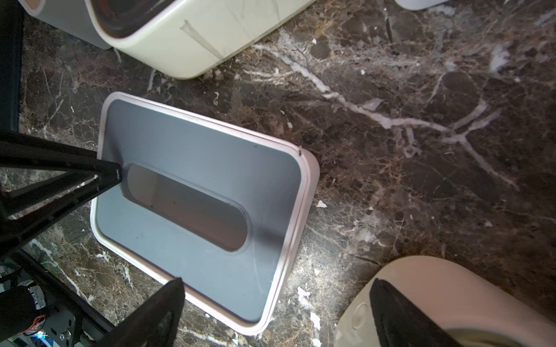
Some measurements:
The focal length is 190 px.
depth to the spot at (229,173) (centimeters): 12.6
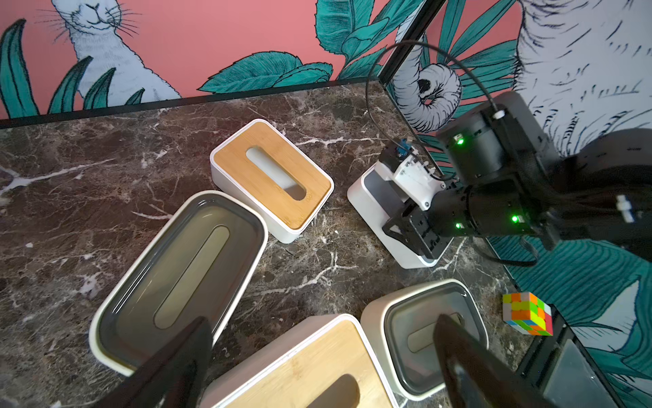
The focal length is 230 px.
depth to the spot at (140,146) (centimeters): 37.0
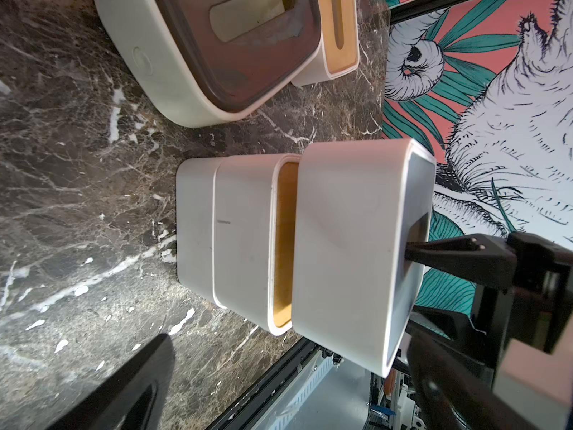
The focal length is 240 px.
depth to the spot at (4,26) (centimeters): 13.5
